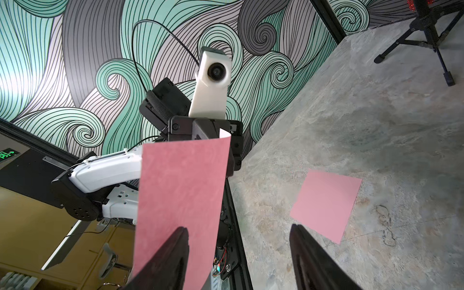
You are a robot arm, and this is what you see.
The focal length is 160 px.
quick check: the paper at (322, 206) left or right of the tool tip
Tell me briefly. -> Right, judging by the image.
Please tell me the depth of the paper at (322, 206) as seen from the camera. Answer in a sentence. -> The depth is 330 mm.
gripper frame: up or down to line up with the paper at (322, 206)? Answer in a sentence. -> It's down in the gripper's frame.
